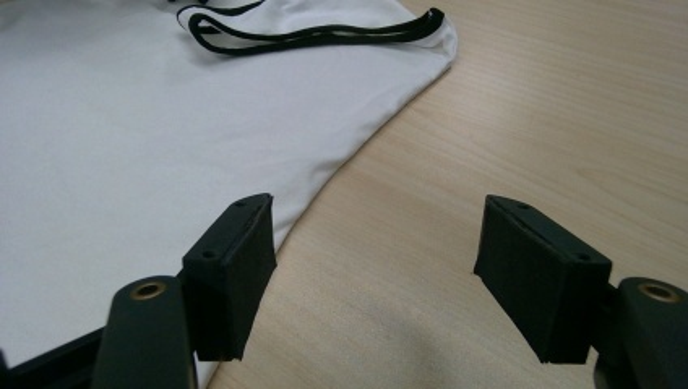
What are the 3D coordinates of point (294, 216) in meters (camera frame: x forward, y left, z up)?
(0.167, 0.023, -0.010)

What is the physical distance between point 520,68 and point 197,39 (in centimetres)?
22.4

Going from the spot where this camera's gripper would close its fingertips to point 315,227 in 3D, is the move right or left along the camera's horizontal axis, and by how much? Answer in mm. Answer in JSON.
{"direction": "left", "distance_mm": 22}

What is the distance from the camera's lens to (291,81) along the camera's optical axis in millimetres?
232

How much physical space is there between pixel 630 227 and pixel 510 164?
2.42 inches

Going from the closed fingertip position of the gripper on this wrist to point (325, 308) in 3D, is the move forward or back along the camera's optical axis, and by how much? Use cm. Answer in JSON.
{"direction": "forward", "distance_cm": 3.0}

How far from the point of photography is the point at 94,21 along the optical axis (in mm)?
281

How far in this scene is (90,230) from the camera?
6.39 inches

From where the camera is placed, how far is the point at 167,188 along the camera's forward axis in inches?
6.98

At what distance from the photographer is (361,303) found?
0.471ft

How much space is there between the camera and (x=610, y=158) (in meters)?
0.195

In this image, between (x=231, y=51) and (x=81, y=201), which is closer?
(x=81, y=201)

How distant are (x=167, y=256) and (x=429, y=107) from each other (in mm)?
167

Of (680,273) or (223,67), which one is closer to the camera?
(680,273)

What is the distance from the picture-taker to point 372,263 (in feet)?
0.508

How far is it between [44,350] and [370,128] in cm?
17.6

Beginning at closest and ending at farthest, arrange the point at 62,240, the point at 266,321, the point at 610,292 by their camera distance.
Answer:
the point at 610,292 → the point at 266,321 → the point at 62,240

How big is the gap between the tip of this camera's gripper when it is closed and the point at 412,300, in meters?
0.053

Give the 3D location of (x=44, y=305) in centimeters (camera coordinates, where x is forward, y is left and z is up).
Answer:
(14.1, 12.0, -4.5)

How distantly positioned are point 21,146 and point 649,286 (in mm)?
274

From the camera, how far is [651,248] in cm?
16.1

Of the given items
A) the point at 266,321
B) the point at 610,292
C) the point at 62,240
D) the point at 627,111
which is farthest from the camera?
the point at 627,111

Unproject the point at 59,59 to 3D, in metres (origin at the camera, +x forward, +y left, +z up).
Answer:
(0.249, 0.202, 0.096)

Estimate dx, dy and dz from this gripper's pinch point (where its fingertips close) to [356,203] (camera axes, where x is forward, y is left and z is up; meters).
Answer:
(0.062, 0.002, 0.002)

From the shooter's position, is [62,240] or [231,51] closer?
[62,240]

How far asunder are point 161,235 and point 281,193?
58 millimetres

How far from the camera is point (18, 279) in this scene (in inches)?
5.81
